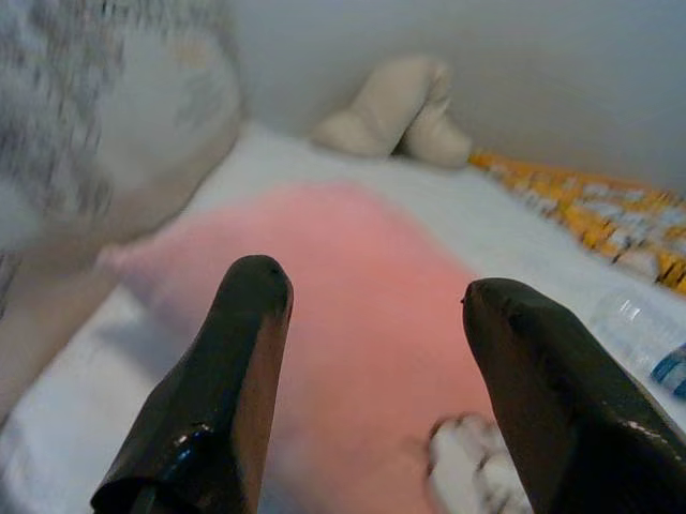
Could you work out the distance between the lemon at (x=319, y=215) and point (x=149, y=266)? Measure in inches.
I can't see the lemon here.

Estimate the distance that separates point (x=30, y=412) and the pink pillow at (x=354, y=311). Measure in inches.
They're about 9.5 in apart.

